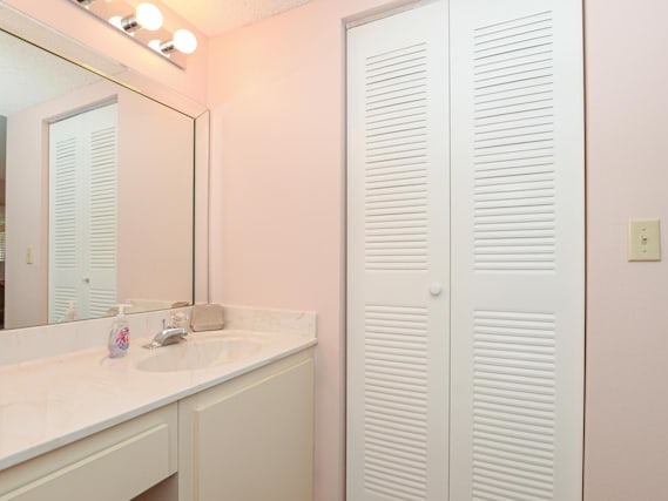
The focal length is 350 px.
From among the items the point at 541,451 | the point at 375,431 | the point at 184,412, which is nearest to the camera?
the point at 184,412

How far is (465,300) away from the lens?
1173 mm

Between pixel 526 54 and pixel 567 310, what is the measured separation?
2.62 ft

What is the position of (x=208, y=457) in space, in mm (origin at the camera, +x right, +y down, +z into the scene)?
(-317, 521, 893)

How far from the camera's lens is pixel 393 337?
1.28 m

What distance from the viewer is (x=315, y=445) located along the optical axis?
1369 mm

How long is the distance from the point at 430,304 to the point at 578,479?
2.10 ft

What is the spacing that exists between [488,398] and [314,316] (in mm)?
663

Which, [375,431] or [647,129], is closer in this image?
[647,129]

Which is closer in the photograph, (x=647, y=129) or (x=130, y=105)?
(x=647, y=129)

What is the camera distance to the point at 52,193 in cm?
110

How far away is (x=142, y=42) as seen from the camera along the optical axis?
4.42ft

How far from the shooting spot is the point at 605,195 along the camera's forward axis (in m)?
0.99

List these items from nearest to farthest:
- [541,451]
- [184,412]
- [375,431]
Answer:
[184,412], [541,451], [375,431]

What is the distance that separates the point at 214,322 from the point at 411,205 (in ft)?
3.15

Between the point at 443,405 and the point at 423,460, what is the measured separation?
0.21m

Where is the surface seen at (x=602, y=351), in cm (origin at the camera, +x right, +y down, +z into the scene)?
(76, 28, 99)

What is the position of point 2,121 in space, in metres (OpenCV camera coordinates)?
(-0.92, -0.36, 0.99)

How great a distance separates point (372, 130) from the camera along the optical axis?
1.32 m

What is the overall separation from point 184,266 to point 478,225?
1.23 m

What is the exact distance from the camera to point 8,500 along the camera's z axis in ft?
1.83

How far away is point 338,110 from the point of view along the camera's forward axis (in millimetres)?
1347

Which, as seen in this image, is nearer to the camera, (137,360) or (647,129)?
(647,129)
